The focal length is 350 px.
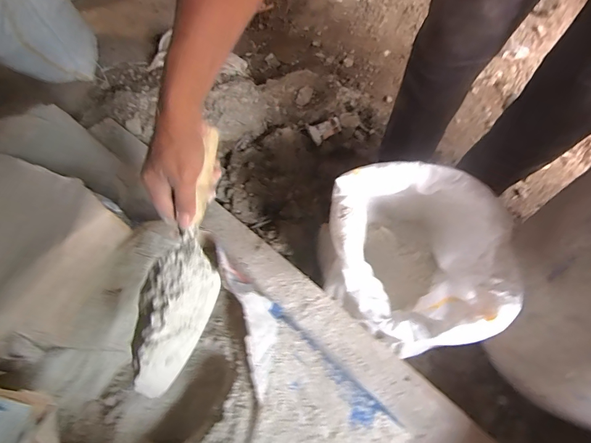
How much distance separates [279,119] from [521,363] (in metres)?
0.762

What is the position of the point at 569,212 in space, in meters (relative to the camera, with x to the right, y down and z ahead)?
(0.364, -0.012, 0.459)

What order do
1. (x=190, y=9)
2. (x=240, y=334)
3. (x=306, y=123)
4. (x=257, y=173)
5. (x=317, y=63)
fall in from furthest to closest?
1. (x=317, y=63)
2. (x=306, y=123)
3. (x=257, y=173)
4. (x=240, y=334)
5. (x=190, y=9)

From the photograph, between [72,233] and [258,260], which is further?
[258,260]

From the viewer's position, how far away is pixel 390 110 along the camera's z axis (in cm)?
101.4

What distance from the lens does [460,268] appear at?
1.784 feet

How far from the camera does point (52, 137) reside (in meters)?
0.707

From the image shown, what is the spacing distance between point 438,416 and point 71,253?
646mm

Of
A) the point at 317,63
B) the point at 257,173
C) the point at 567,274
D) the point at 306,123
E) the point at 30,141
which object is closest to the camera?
the point at 567,274

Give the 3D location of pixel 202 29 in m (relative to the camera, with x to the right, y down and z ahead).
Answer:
(-0.093, -0.192, 0.347)

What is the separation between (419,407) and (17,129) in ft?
3.039

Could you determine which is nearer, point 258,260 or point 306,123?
point 258,260

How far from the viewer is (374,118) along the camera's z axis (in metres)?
1.004

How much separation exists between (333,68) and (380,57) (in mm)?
165

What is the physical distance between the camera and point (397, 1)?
1219 mm

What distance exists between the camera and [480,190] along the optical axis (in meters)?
0.497

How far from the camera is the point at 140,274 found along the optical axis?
0.563 metres

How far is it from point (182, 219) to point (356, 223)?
10.03 inches

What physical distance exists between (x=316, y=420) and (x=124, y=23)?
1306 mm

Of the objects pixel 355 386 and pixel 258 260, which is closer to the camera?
pixel 355 386

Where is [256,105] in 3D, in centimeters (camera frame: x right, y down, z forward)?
(-10.6, -31.2, 93.4)

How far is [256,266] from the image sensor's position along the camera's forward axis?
2.366ft

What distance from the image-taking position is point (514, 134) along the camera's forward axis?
0.551 metres
